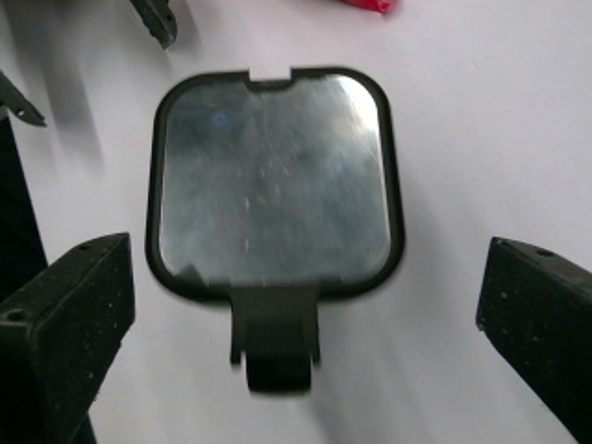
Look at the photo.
The picture puts the shiny metal lid at <272, 185> at a depth of 12.4 cm.
Point <191, 137> sits 12.8 cm from the camera.
Point <222, 54> appears at a camera distance of 23.4 cm.
The z-distance from the camera to point <350, 239> is 11.9 cm.
Seen from the camera, point <132, 387> lies at a depth of 18.0 cm.
From the look of it, point <141, 139> is 21.7 cm from the camera.
Between point <191, 137> and the shiny metal lid at <272, 185>, the distance is 3.1 cm.
